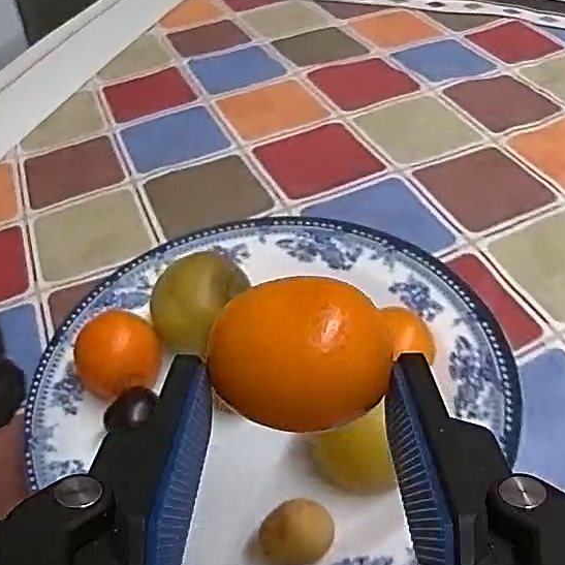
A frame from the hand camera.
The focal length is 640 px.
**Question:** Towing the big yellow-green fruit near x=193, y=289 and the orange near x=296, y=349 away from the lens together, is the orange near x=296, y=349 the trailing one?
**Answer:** Yes

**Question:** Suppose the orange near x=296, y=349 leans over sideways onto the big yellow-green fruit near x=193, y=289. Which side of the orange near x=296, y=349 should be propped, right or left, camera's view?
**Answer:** Left

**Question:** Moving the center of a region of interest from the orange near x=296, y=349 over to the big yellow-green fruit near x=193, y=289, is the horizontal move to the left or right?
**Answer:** Left

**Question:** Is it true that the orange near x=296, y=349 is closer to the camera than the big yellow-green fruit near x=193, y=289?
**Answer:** Yes

